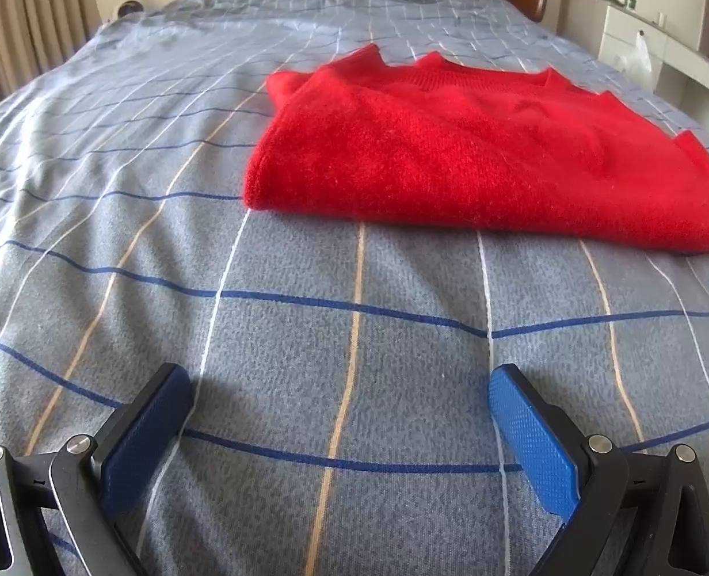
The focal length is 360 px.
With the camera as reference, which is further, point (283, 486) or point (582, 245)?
point (582, 245)

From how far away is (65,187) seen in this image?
163 mm

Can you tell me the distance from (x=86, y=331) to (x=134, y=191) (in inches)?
3.55

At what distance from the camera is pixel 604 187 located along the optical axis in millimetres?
141

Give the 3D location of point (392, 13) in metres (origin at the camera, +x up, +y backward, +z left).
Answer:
(0.715, -0.723, -0.111)

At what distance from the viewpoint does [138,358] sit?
0.094 metres

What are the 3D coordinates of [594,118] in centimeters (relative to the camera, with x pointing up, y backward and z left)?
(12.8, -20.7, -19.1)

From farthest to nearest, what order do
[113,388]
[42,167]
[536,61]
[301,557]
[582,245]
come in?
[536,61]
[42,167]
[582,245]
[113,388]
[301,557]

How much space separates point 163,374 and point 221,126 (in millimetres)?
178

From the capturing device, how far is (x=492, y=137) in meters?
0.152

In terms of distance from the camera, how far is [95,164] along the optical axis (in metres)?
0.178

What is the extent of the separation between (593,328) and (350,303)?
85 mm

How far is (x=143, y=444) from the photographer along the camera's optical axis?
0.067 meters

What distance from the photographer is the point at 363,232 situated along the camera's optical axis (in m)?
0.134

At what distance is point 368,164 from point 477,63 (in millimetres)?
306

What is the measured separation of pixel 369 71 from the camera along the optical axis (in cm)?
24.1

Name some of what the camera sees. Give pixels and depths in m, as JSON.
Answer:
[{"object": "fuzzy red knit sweater", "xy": [481, 161], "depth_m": 0.132}, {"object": "checked bed cover", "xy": [113, 241], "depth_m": 0.130}]
